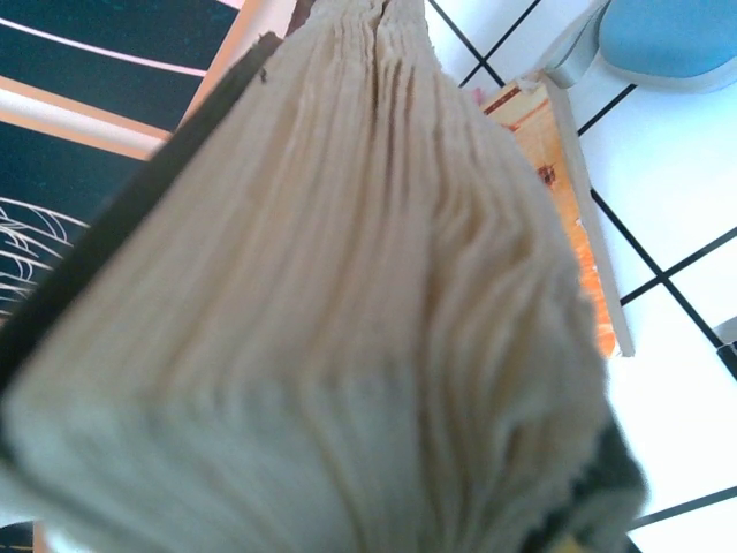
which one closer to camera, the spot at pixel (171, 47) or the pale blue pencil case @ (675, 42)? The pale blue pencil case @ (675, 42).
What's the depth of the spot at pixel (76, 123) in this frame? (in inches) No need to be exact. 16in.
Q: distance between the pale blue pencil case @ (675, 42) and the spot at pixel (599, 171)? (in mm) 75mm.
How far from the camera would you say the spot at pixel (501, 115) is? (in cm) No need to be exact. 29cm.
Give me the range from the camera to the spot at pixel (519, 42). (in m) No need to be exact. 0.32m.
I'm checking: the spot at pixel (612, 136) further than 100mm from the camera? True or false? True.
